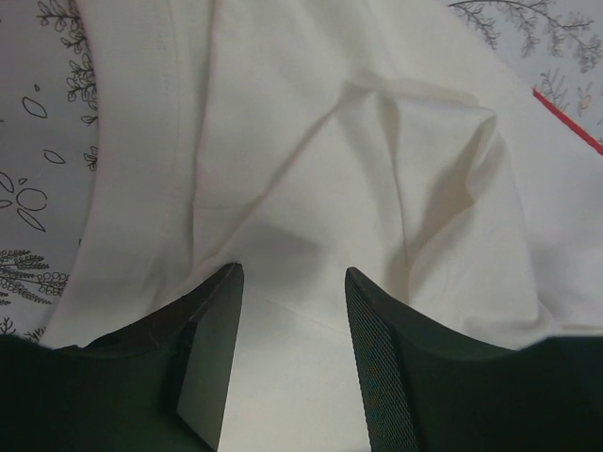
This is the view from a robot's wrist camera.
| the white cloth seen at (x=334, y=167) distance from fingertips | 4.7 centimeters. |
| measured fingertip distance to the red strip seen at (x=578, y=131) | 19.5 centimeters. |
